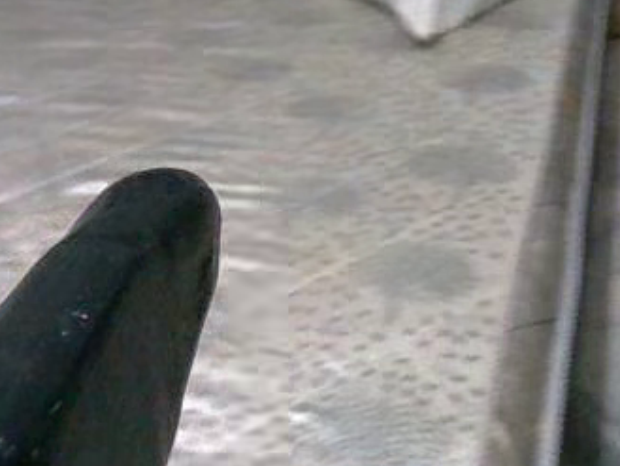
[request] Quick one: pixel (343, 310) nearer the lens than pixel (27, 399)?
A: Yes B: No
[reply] B
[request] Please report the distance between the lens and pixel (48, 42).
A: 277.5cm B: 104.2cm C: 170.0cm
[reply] B
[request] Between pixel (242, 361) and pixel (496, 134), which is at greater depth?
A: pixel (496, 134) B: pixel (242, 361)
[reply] A
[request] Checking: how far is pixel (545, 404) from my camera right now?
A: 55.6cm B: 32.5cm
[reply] A
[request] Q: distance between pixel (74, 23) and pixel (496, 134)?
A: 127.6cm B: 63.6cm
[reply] B
